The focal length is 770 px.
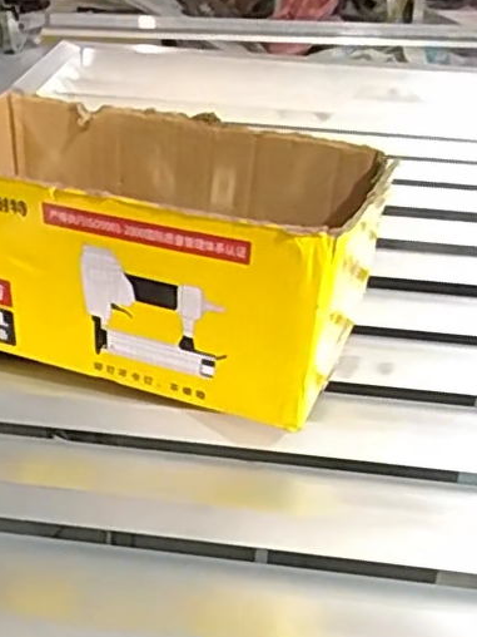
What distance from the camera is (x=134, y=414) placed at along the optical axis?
46.3 cm

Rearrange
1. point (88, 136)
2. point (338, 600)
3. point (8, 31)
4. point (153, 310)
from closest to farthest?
point (338, 600), point (153, 310), point (88, 136), point (8, 31)

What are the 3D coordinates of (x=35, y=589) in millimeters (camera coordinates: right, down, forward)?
(-97, 130, 358)

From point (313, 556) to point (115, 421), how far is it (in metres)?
0.145

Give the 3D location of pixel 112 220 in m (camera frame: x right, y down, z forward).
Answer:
(-0.067, -0.052, 0.408)

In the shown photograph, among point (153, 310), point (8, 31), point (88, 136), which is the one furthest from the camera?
point (8, 31)

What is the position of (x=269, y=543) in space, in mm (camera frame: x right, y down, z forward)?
(16, 115, 392)

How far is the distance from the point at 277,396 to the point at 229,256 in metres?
0.084

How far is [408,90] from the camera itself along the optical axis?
3.322 ft

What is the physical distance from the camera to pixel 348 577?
39.6 cm

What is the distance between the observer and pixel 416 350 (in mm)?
551

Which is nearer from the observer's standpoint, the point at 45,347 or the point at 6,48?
the point at 45,347

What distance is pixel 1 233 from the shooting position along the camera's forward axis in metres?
0.439

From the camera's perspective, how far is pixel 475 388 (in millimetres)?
520

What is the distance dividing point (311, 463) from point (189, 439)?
2.88 inches

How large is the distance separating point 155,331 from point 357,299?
255 millimetres

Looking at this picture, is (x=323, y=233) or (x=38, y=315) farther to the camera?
(x=38, y=315)

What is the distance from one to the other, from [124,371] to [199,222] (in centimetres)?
11.1

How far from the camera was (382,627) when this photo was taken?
34.8cm

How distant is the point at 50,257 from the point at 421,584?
0.264 metres

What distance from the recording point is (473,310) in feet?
2.204

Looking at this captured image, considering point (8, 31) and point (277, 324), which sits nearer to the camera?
point (277, 324)

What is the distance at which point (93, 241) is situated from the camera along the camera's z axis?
16.44 inches
